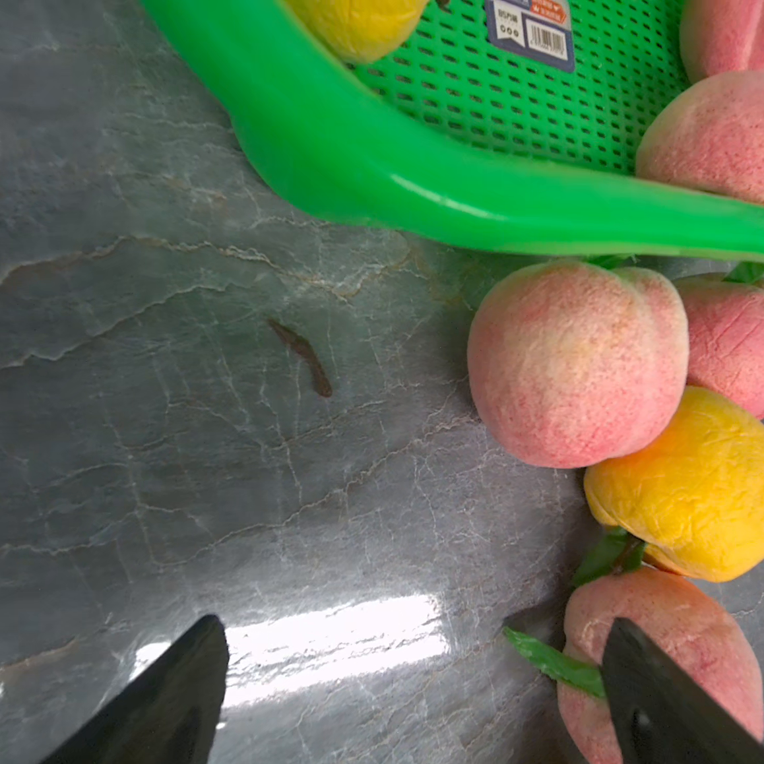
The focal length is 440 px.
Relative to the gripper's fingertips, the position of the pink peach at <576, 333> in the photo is higher.
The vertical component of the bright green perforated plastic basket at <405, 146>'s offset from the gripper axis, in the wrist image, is 89 mm up.
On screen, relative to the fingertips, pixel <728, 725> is lower.
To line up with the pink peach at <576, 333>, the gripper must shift right.
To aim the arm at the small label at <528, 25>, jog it 55 mm right and 136 mm up.
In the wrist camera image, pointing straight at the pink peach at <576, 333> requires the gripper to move up.
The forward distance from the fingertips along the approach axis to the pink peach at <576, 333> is 65 mm.
